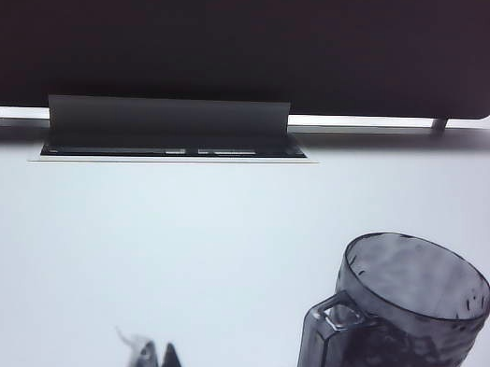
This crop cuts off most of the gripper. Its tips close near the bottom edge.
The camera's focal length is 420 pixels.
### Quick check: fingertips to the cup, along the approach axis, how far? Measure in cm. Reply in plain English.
Estimated 8.9 cm.

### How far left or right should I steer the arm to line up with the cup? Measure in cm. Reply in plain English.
10.7 cm to the right or so.

